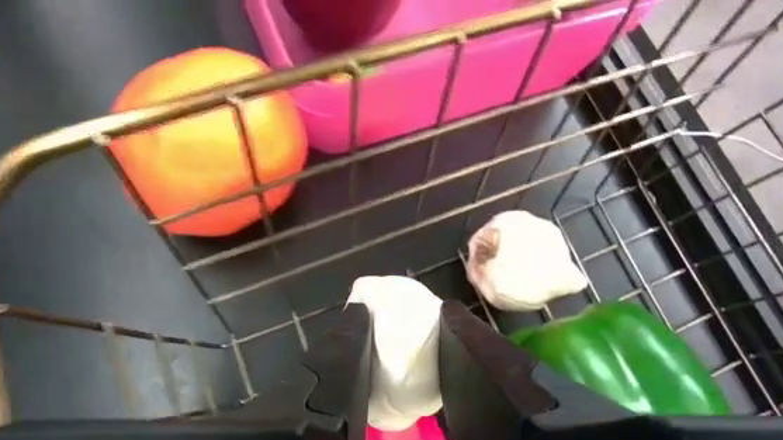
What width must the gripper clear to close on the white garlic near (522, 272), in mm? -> It measures about 41 millimeters.
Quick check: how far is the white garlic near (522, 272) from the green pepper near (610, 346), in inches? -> About 1.9 inches.
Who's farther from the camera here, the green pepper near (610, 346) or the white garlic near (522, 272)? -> The white garlic is the farther one.
